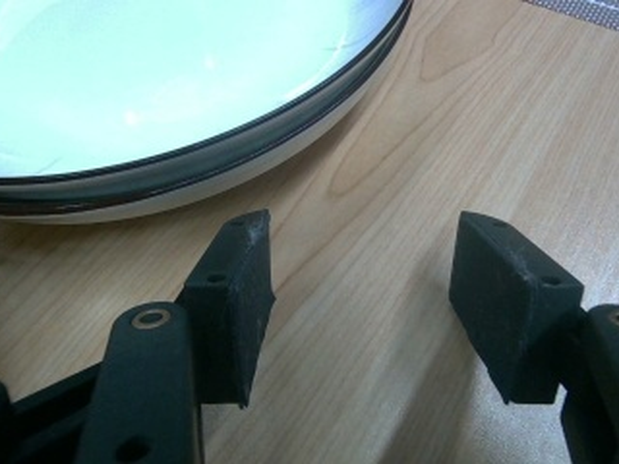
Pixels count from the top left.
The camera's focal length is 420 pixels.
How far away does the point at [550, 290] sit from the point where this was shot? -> approximately 2.6 inches
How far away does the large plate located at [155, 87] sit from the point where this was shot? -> approximately 5.4 inches
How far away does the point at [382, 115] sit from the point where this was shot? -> approximately 5.5 inches
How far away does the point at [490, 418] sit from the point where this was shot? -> approximately 3.6 inches
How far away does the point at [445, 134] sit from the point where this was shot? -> approximately 5.3 inches
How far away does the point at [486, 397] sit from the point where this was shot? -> approximately 3.7 inches
